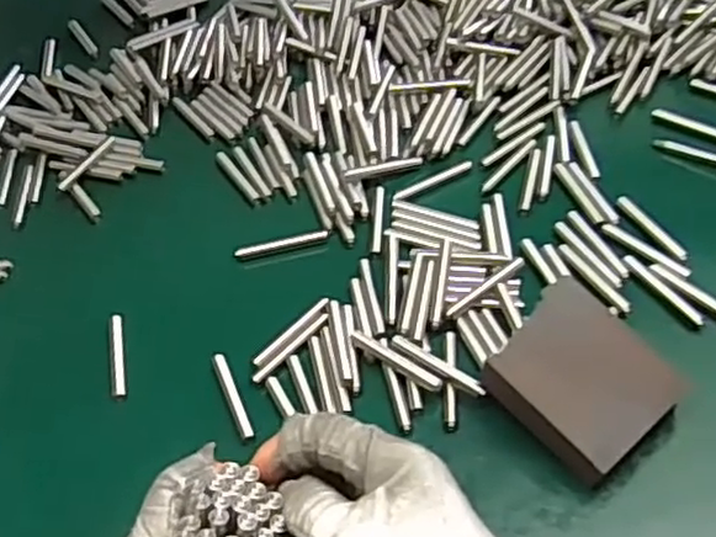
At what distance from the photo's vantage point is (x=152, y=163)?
1.913ft

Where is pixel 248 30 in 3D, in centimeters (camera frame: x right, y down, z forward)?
(-8.9, -19.3, 66.1)

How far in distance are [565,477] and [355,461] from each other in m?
0.133

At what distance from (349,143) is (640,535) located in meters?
0.312

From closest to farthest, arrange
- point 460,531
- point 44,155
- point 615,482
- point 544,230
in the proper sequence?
point 460,531
point 615,482
point 544,230
point 44,155

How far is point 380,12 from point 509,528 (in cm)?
43.4

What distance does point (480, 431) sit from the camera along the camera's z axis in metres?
0.418

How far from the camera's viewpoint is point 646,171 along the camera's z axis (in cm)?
53.2

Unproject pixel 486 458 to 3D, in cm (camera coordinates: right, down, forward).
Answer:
(6.4, 9.5, 41.0)

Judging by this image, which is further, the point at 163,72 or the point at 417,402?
the point at 163,72

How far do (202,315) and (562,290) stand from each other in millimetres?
207

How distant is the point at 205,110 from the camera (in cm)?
61.3

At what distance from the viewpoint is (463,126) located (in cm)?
57.2

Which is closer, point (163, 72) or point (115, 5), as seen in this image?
point (163, 72)

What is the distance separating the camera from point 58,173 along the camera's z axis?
1.907 ft

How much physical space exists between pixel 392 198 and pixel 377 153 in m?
0.041

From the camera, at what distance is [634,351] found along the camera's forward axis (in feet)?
1.309

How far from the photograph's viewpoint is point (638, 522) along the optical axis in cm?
38.3

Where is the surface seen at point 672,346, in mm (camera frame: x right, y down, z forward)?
(171, 43, 446)

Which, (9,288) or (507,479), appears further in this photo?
(9,288)

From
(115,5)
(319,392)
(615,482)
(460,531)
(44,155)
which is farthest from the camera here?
(115,5)

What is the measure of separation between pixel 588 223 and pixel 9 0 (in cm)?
58.3

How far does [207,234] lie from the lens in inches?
20.89
